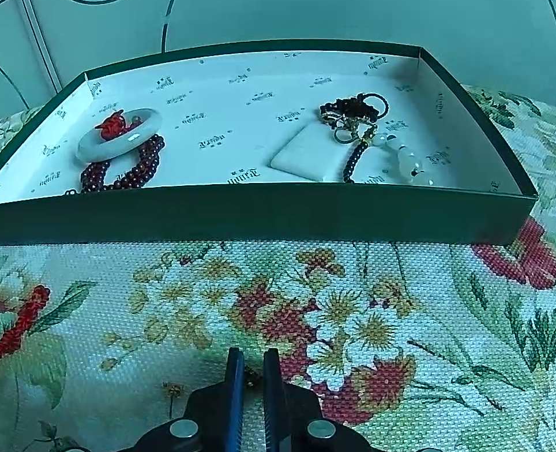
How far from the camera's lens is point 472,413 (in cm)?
10.6

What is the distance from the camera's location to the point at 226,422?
0.078 m

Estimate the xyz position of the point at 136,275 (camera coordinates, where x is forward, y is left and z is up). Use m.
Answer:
(0.160, 0.068, -0.022)

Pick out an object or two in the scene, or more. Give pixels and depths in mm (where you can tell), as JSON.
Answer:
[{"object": "small gold earring", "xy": [172, 391], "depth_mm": 119}, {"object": "green tray", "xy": [254, 214], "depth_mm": 156}, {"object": "floral cloth", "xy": [427, 361], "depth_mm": 123}, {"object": "white bangle", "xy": [117, 136]}, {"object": "white pendant", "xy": [308, 156], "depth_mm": 207}, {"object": "dark beaded chain", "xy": [354, 116]}]

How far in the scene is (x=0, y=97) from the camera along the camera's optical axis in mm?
382

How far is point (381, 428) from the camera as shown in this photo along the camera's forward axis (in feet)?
0.348

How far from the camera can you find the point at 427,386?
116 mm

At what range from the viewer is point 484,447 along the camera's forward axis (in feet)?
0.313

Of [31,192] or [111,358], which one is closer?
[111,358]

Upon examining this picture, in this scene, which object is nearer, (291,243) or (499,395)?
(499,395)

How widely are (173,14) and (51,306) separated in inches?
12.75

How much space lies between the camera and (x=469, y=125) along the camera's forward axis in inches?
8.09

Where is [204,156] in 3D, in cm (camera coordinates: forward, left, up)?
(22.2, 4.6, 4.5)

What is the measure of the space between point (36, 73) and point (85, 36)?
9.9 centimetres

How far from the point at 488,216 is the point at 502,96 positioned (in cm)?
24.2

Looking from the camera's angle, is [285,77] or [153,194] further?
[285,77]

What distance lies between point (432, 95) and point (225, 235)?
0.699 ft

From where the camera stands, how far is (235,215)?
15.7cm
